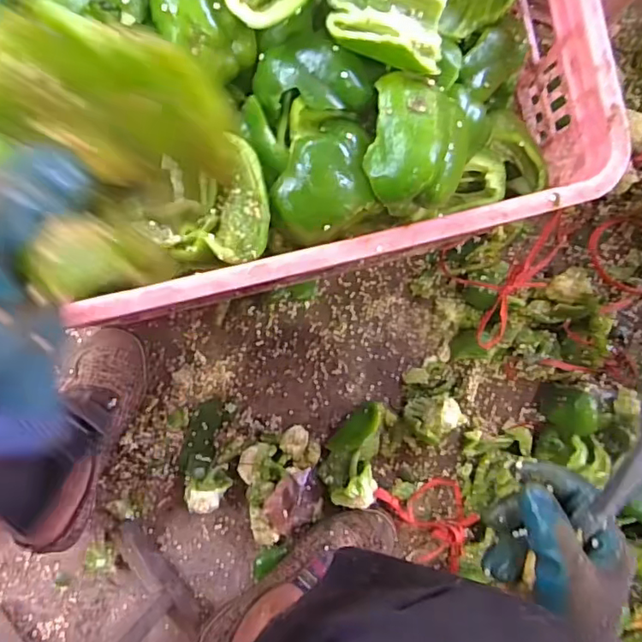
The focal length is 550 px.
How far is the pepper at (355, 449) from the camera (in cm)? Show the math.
Edges: (362, 403), (351, 509)
Real span ≈ 12.7 cm
Apparent span = √((362 - 351)² + (509 - 403)²) = 107 px
Depth = focal length · real span / apparent span = 550 · 12.7 / 107 = 65.3 cm
